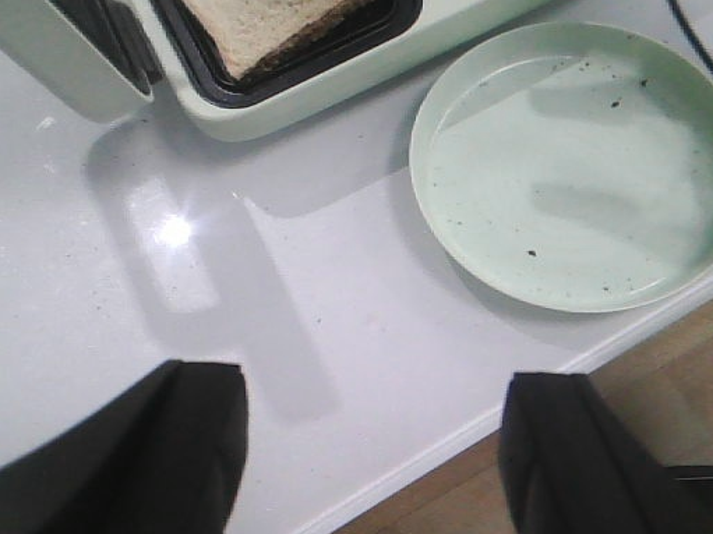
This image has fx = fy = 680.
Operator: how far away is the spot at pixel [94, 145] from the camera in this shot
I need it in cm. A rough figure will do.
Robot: Approximately 44 cm.
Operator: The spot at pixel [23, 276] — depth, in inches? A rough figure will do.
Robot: Approximately 16 in.
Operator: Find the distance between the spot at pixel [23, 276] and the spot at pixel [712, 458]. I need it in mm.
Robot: Approximately 1013 mm.
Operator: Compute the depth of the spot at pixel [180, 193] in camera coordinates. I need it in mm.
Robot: Approximately 418 mm.
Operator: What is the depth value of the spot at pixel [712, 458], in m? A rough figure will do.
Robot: Approximately 1.04 m.
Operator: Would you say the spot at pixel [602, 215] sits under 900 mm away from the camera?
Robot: Yes.
